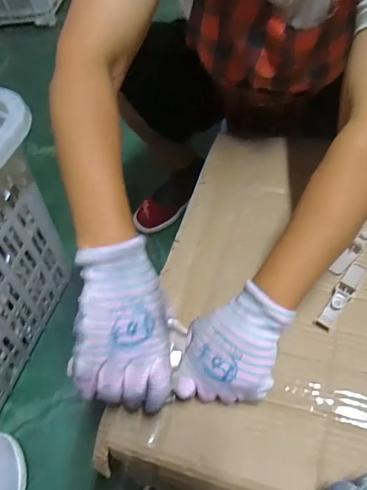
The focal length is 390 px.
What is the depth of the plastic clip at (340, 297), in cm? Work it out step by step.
Edges: (362, 265), (320, 327)
Actual size ≈ 8.7 cm
Apparent size = √((362 - 320)² + (327 - 265)²) = 75 px
Distance = focal length · actual size / apparent size = 390 · 8.7 / 75 = 45.2 cm
